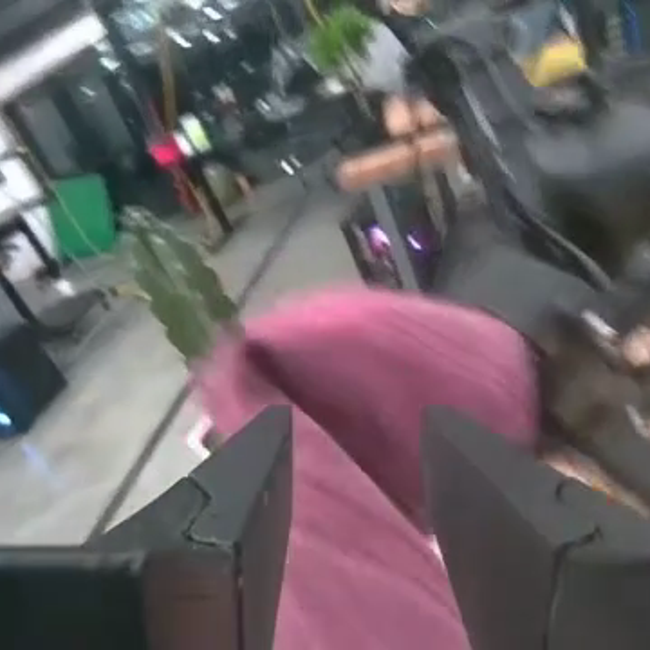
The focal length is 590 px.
[request] how far left-right is the potted cactus @ (192, 307) relative to the hand
(in cm) Roughly is fine. Answer in JSON. Count right as positive.
[reply] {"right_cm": -11}
